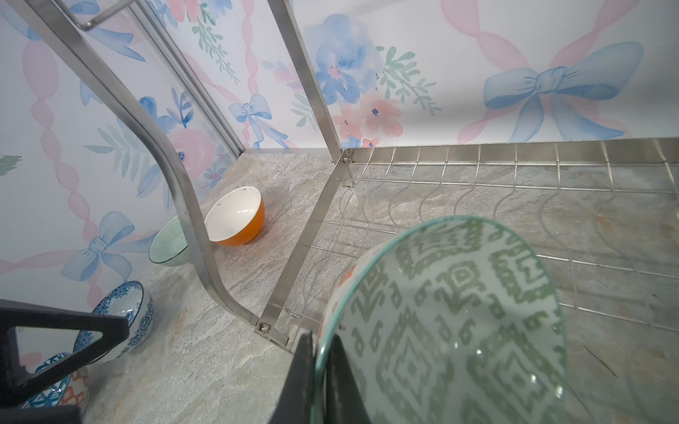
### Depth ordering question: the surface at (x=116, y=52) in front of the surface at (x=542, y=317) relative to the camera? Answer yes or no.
no

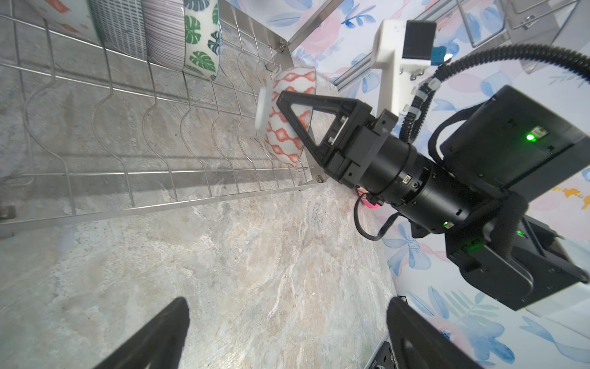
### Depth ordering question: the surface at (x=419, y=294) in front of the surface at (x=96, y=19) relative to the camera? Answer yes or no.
no

